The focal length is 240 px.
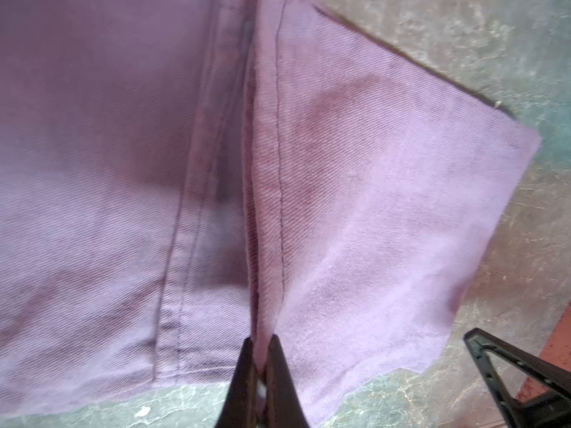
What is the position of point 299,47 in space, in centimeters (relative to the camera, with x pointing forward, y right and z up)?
(13.3, 0.7, 8.5)

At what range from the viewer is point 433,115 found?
0.680ft

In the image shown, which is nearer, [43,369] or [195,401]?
[43,369]

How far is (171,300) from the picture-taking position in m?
0.14

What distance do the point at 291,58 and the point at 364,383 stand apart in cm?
31.3

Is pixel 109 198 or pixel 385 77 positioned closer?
pixel 109 198

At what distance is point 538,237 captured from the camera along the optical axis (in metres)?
0.38

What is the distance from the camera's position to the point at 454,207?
236 mm

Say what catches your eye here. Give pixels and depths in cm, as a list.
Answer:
- trousers [69, 186]: 10.7 cm

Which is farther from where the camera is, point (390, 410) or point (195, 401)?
point (390, 410)

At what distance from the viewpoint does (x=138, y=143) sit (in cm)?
12.0

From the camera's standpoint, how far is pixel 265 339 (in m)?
0.09

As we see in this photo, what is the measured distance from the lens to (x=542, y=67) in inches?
10.63

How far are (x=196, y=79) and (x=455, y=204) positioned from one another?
239 mm

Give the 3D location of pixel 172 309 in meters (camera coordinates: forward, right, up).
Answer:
(0.144, -0.071, -0.056)

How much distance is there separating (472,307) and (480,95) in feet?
0.84

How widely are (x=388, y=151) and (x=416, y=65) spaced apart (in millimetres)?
70

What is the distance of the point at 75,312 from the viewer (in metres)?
0.12
